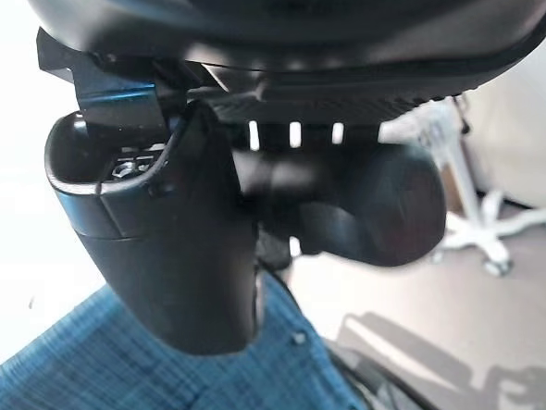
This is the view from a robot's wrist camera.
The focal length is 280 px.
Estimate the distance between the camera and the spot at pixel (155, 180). 6.3 cm
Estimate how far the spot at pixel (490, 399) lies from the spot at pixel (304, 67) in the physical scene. 89.4 cm
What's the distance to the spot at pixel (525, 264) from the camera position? 80.5 cm
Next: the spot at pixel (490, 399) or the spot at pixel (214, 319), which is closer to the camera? the spot at pixel (214, 319)
